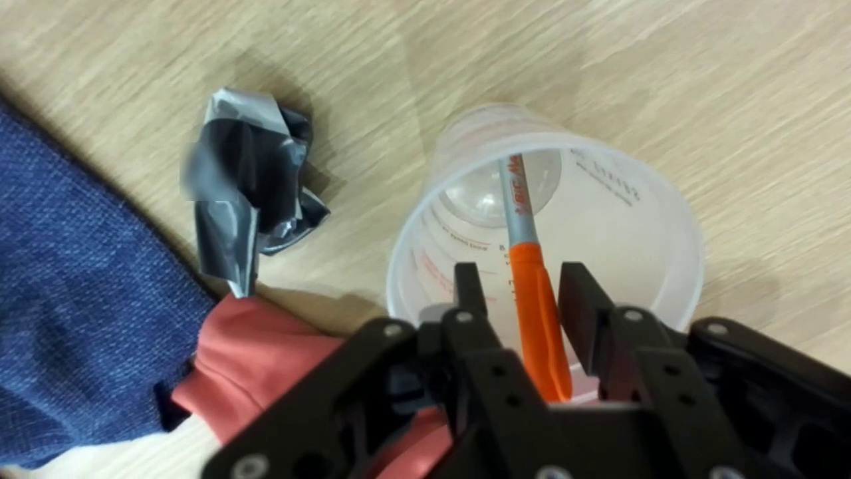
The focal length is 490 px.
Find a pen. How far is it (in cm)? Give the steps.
Position in the image: (535, 306)
Opposite edges: (512, 284), (548, 276)
Size in pixels = sqrt((548 - 512)^2 + (284 - 276)^2) = 37 px
True size ≈ 1.4 cm
Depth = focal length * true size / size in pixels = 490 * 1.4 / 37 = 18.5 cm
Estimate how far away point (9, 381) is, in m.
0.25
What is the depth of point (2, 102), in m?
0.22
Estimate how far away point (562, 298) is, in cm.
16.5
